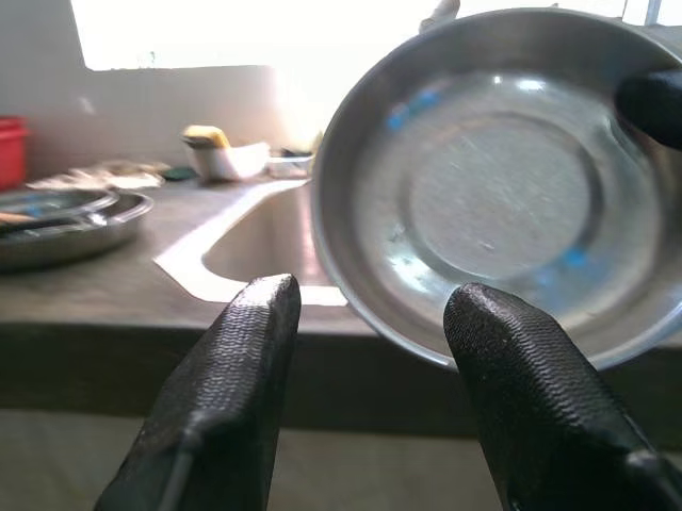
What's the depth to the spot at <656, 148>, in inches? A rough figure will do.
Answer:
6
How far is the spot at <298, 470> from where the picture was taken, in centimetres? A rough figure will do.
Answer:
30
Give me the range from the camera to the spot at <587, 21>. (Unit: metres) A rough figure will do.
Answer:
0.16
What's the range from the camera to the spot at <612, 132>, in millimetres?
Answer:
171
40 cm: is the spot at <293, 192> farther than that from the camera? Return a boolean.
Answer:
True
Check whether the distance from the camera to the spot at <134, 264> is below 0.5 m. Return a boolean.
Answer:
True
